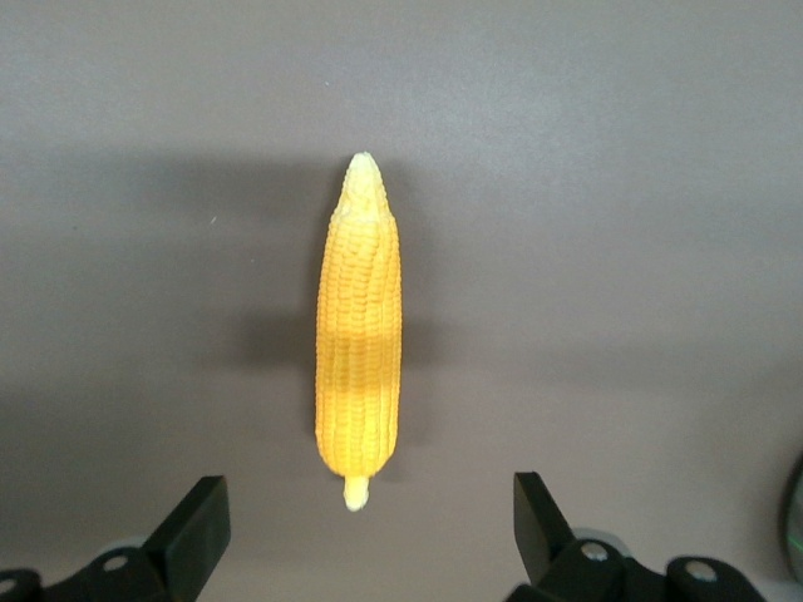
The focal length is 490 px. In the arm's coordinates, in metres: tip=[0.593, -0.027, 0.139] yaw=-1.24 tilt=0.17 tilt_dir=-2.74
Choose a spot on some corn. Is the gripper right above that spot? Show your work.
Corn: pixel (359, 339)
Going straight down, the gripper lands at: (379, 368)
Error right in the picture ≈ -0.010 m
Error up in the picture ≈ 0.017 m
Picture right, in the arm's axes = (cos(yaw), sin(yaw)) = (cos(-1.24), sin(-1.24)) = (0.325, -0.946)
Picture up, in the arm's axes = (-sin(yaw), cos(yaw)) = (0.946, 0.325)
Move = error right × picture right + error up × picture up = -0.010 × (0.325, -0.946) + 0.017 × (0.946, 0.325) = (0.013, 0.015) m
New position = tip + move = (0.593, -0.027) + (0.013, 0.015) = (0.606, -0.012) m
Length of the move = √(0.013² + 0.015²) = 0.01985 m
Lined up (within 0.02 m)? 0.01985 < 0.02, so yes
